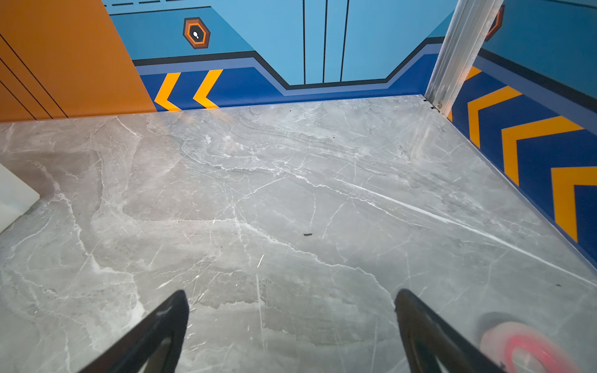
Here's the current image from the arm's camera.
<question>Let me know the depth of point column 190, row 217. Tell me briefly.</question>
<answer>The depth is 0.234 m.</answer>
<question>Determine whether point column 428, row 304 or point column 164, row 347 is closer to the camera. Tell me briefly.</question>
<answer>The closer one is point column 164, row 347.</answer>
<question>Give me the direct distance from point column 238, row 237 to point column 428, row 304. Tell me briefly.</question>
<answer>Best guess: 0.172 m.</answer>
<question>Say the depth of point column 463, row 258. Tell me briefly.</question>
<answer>Estimated at 0.185 m.</answer>
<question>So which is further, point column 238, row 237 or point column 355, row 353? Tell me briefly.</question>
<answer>That would be point column 238, row 237.</answer>
